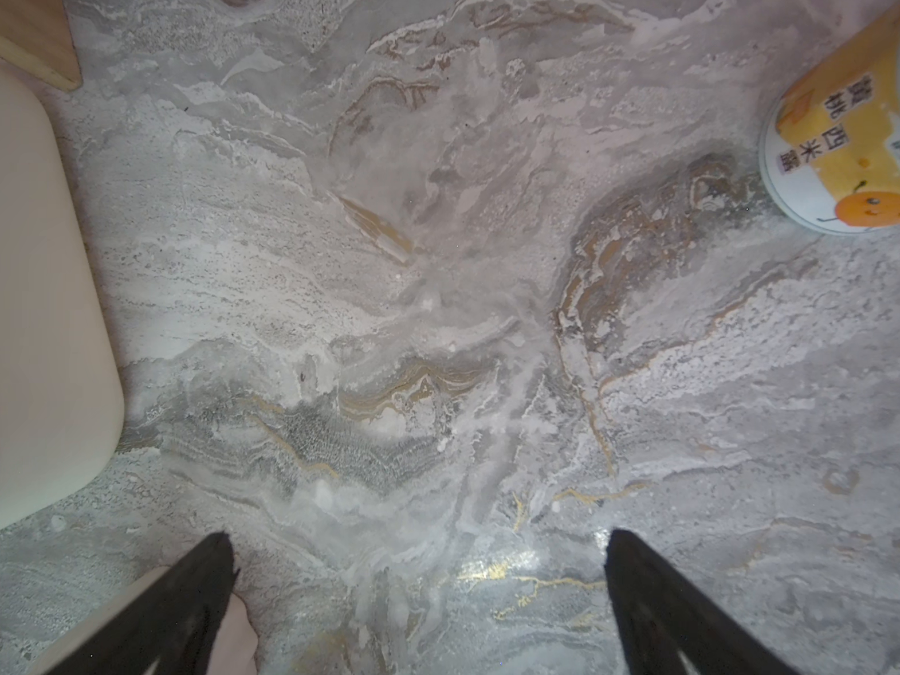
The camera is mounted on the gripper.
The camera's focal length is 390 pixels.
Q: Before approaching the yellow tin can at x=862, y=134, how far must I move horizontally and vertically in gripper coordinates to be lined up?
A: Move 6.1 inches right and 3.4 inches up.
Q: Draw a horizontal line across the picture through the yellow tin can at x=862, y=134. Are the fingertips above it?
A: No.
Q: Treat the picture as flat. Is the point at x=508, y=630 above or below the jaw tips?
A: In the picture, the point at x=508, y=630 is below the jaw tips.
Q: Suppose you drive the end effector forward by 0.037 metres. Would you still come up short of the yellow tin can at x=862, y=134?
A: Yes
